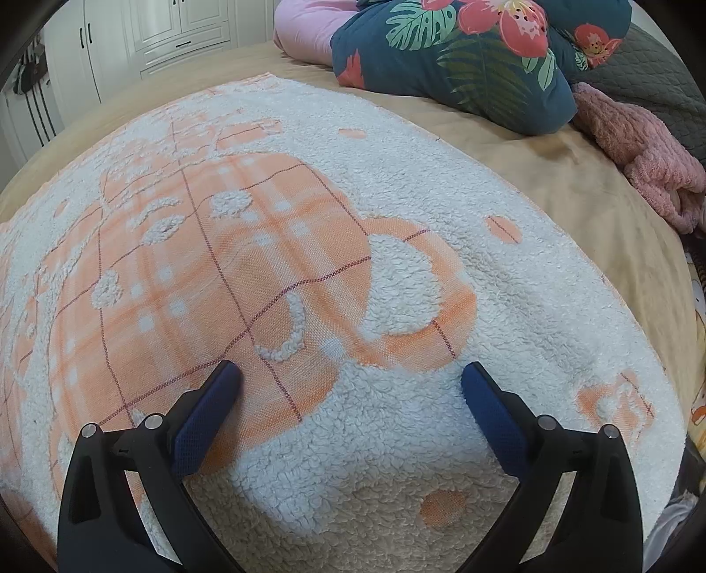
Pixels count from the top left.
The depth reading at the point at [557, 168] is 203mm.
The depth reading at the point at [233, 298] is 100mm.
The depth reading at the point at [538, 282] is 111mm.
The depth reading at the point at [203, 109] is 235mm.
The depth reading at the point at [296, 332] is 95mm.
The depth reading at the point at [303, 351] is 91mm.
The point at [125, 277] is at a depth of 102mm.
